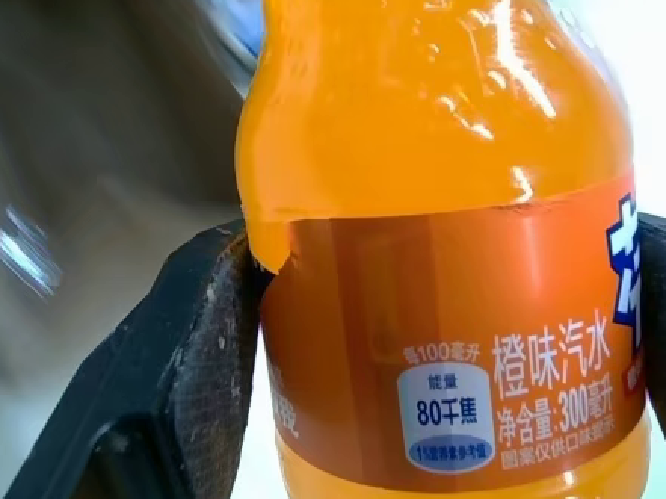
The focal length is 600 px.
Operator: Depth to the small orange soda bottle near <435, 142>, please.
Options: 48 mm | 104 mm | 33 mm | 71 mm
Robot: 71 mm
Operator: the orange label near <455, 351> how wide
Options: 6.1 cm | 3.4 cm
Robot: 3.4 cm
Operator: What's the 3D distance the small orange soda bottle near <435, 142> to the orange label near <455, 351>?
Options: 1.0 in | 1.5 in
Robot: 1.0 in
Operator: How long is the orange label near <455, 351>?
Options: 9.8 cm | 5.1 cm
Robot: 5.1 cm
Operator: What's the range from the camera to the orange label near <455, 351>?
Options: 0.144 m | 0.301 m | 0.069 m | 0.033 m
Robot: 0.069 m
